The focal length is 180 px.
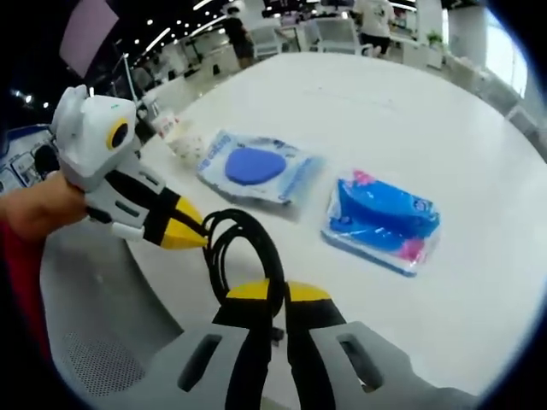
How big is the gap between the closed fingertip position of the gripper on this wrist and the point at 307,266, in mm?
70

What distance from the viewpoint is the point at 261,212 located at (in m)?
0.246

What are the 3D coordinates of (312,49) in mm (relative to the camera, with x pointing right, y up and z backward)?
(483, 2081, -1811)

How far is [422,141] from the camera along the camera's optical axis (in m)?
0.252

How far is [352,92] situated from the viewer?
39.2 centimetres

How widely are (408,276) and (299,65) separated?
829 mm

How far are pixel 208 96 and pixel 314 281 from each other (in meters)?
0.752

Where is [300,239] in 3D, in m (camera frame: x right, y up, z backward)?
(0.028, -0.045, -0.212)

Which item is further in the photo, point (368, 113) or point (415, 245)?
point (368, 113)

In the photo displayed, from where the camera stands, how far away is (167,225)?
0.139m

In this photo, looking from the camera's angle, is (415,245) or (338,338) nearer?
(338,338)

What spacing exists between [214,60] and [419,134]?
521.0cm

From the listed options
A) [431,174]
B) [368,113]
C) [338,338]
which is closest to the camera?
[338,338]

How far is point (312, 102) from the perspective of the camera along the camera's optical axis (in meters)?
0.392

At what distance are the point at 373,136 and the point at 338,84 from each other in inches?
10.61

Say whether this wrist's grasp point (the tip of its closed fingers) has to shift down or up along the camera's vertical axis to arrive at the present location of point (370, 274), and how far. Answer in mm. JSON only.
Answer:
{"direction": "down", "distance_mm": 24}

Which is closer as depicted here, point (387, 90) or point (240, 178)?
point (240, 178)

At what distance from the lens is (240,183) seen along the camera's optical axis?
0.272 metres

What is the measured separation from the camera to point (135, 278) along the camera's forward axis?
225 mm

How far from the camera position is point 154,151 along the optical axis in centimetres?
46.2

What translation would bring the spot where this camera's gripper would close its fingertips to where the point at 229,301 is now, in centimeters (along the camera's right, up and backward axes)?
(-3.4, 0.7, 5.2)

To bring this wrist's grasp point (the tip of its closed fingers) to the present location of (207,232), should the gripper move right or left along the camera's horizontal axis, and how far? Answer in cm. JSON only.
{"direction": "left", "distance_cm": 8.4}

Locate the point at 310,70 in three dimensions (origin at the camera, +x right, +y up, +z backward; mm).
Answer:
(128, 500, -553)

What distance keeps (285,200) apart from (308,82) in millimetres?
463

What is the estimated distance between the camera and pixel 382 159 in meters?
0.250

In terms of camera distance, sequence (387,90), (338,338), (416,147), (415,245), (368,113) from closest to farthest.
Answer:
(338,338) → (415,245) → (416,147) → (368,113) → (387,90)

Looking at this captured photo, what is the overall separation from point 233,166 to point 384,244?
0.249m
